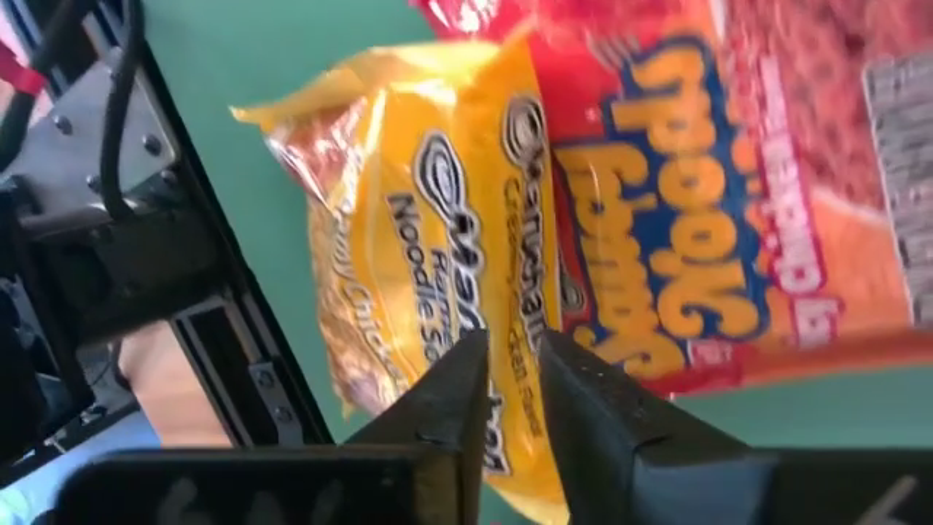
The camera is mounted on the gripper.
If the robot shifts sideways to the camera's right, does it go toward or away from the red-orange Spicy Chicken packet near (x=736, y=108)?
Toward
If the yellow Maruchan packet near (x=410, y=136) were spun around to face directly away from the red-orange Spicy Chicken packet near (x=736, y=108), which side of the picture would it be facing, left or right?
Left
